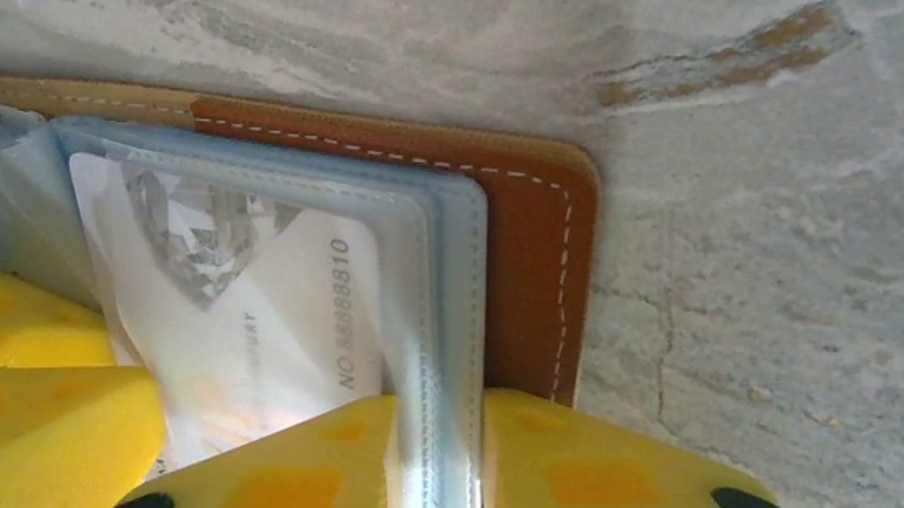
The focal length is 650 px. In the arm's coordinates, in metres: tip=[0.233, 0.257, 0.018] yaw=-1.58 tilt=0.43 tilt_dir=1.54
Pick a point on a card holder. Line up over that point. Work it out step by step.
Card holder: at (421, 217)
Spot straight below the gripper: (443, 422)
Gap right in the picture ≈ -0.001 m
Gap up in the picture ≈ 0.034 m
Picture right, in the arm's axes = (cos(yaw), sin(yaw)) = (cos(-1.58), sin(-1.58)) = (-0.009, -1.000)
Picture up, in the arm's axes = (-sin(yaw), cos(yaw)) = (1.000, -0.009)
Move = gap right · picture right + gap up · picture up = -0.001 · (-0.009, -1.000) + 0.034 · (1.000, -0.009) = (0.034, 0.001) m
Goal = tip + move = (0.233, 0.257) + (0.034, 0.001) = (0.267, 0.258) m
Length of the move = √(0.034² + 0.001²) = 0.034 m
Lined up already (within 0.02 m)? 0.034 ≥ 0.02, so no
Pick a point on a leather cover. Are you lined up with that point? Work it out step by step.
Leather cover: at (538, 181)
Spot straight below the gripper: (443, 422)
Gap right in the picture ≈ 0.012 m
Gap up in the picture ≈ 0.038 m
Picture right, in the arm's axes = (cos(yaw), sin(yaw)) = (cos(-1.58), sin(-1.58)) = (-0.009, -1.000)
Picture up, in the arm's axes = (-sin(yaw), cos(yaw)) = (1.000, -0.009)
Move = gap right · picture right + gap up · picture up = 0.012 · (-0.009, -1.000) + 0.038 · (1.000, -0.009) = (0.038, -0.012) m
Goal = tip + move = (0.233, 0.257) + (0.038, -0.012) = (0.271, 0.245) m
Length of the move = √(0.038² + (-0.012)²) = 0.040 m
Lined up (within 0.02 m)? 0.040 ≥ 0.02, so no
